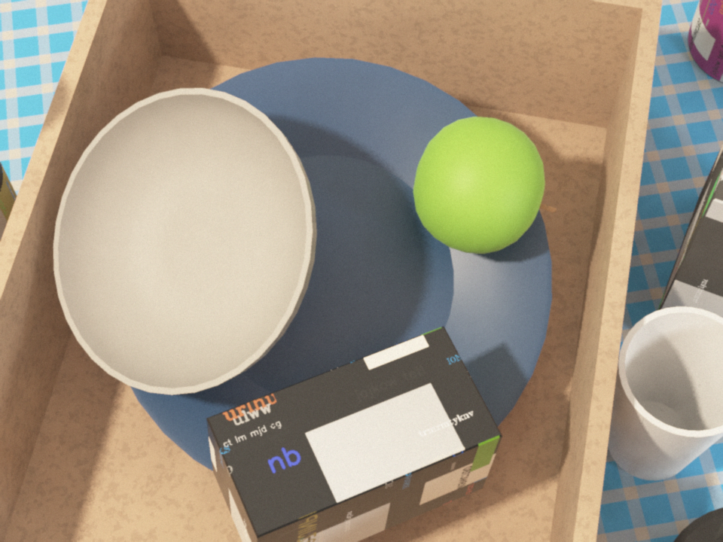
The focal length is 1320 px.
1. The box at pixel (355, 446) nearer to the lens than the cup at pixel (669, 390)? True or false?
True
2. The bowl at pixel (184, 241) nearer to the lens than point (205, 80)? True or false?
True
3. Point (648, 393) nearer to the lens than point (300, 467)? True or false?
False
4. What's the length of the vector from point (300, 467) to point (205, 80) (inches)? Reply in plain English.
The distance is about 12.5 inches.
